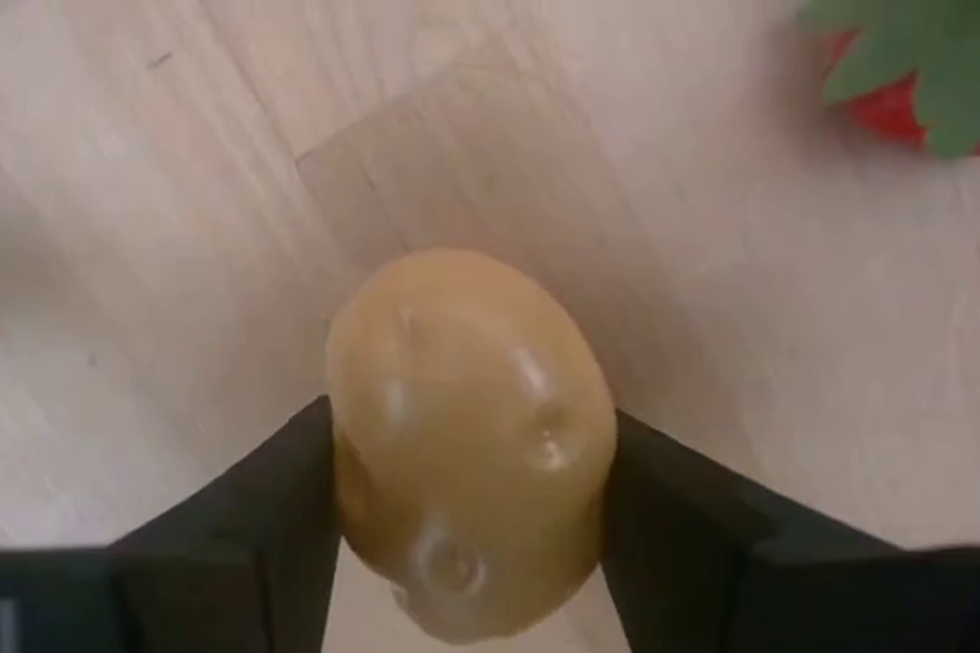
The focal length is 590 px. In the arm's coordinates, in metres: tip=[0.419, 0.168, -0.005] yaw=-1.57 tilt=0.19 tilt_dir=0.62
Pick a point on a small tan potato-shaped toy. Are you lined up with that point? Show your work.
Small tan potato-shaped toy: pixel (470, 436)
Going straight down, the gripper lands at: (474, 422)
Offset right in the picture ≈ 0.000 m
Offset up in the picture ≈ 0.010 m (measured in the arm's xy plane; from this camera angle, the point appears below the landing spot)
Picture right, in the arm's axes = (cos(yaw), sin(yaw)) = (cos(-1.57), sin(-1.57)) = (0.001, -1.000)
Picture up, in the arm's axes = (-sin(yaw), cos(yaw)) = (1.000, 0.001)
Move = offset right * picture right + offset up * picture up = 0.000 * (0.001, -1.000) + 0.010 * (1.000, 0.001) = (0.010, 0.000) m
New position = tip + move = (0.419, 0.168) + (0.010, 0.000) = (0.429, 0.168) m
Distance to move = sqrt(0.010^2 + 0.000^2) = 0.010 m
Lined up (within 0.02 m)? 0.010 < 0.02, so yes
